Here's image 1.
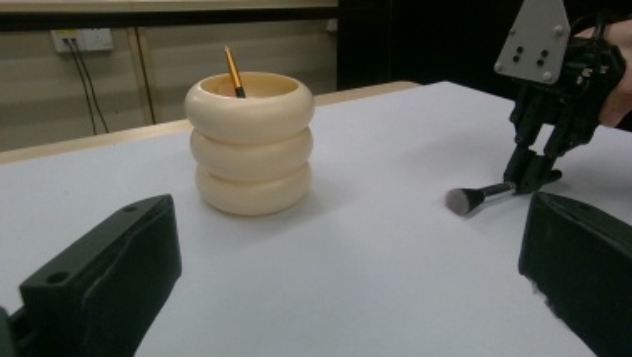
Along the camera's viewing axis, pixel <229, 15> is 113.0 cm out.
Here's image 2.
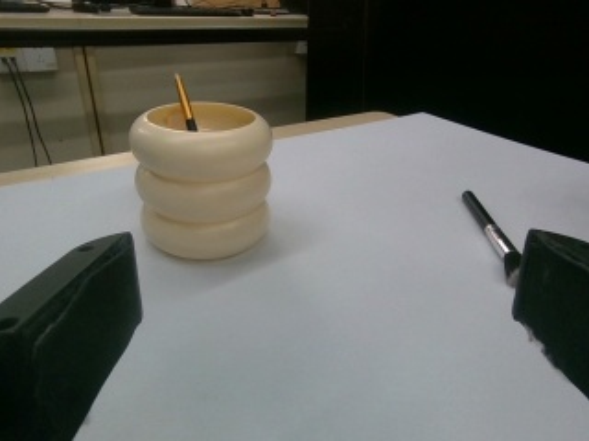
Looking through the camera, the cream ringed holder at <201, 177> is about 26.2 cm away.
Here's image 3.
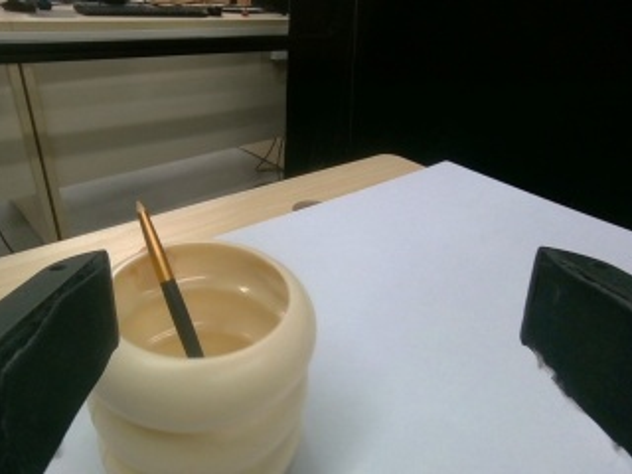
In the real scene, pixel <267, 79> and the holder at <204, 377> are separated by 177.1 cm, point to point.
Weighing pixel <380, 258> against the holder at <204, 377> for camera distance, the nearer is the holder at <204, 377>.
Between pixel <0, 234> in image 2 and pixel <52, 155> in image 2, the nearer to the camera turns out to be pixel <0, 234> in image 2.
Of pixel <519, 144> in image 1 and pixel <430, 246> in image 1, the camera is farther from pixel <519, 144> in image 1.
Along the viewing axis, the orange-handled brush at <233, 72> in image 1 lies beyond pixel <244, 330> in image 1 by 10.6 cm.
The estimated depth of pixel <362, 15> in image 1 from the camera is 143.1 cm.
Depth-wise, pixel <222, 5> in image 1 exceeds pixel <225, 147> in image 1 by 114.3 cm.
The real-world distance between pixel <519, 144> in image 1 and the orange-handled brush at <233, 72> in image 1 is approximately 27.7 cm.
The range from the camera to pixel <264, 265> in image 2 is 30.2 cm.
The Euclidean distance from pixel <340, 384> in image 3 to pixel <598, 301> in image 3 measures 21.8 cm.
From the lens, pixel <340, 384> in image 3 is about 27.2 cm away.
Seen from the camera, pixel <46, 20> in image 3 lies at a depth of 106.7 cm.
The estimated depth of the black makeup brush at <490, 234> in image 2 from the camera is 35.2 cm.
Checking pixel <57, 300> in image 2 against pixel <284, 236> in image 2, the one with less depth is pixel <57, 300> in image 2.
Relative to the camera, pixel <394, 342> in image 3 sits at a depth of 31.0 cm.
